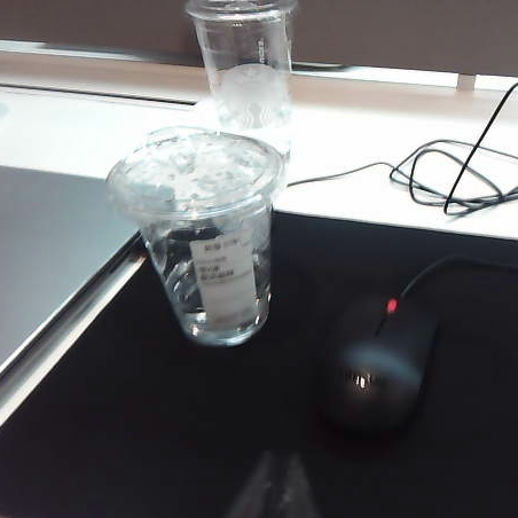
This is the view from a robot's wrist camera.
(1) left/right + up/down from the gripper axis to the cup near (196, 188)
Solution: left by 65 mm, down by 22 mm
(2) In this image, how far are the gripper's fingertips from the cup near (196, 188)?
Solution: ~201 mm
